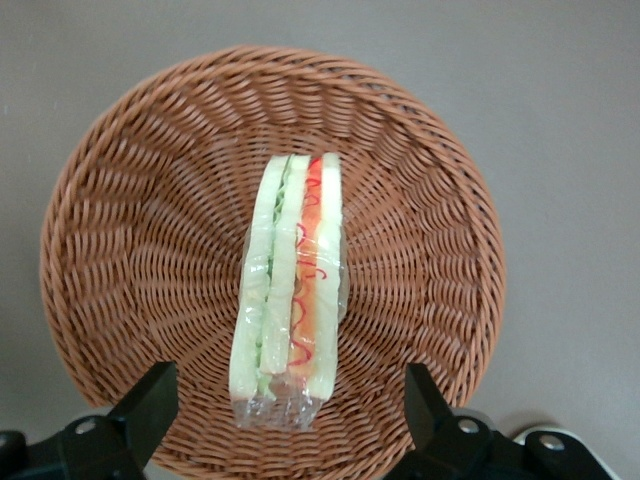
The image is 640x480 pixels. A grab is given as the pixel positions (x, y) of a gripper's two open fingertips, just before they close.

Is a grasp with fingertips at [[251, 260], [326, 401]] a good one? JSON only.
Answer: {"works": false, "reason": "slips"}

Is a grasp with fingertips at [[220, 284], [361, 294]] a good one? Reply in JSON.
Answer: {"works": true}

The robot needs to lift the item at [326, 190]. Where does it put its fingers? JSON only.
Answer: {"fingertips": [[222, 275], [361, 279]]}

